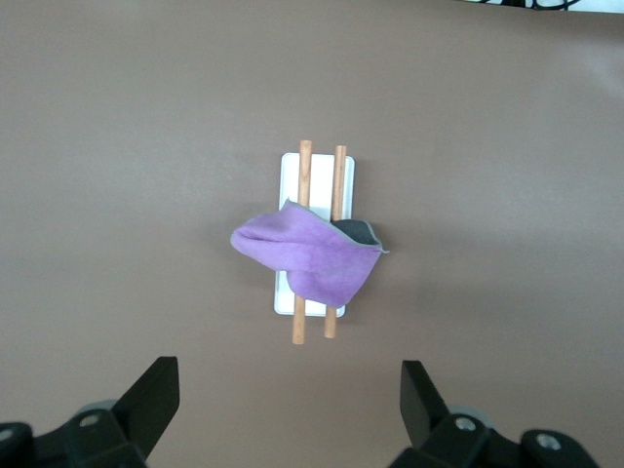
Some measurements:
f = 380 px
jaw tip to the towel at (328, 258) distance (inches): 11.2
